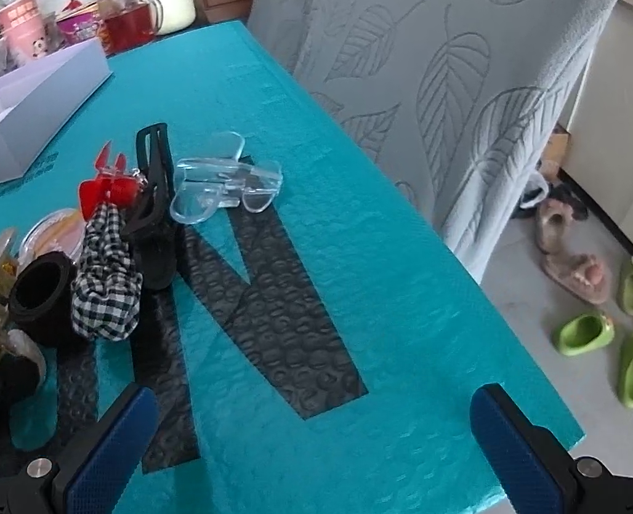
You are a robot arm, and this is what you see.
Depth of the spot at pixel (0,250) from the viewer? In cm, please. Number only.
14.1
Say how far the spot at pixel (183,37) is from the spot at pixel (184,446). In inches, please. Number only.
20.0
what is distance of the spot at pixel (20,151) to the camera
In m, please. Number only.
0.259
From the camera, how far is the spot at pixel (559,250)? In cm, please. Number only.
109.9
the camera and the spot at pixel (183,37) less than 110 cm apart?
yes
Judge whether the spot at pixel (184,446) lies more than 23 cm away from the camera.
no
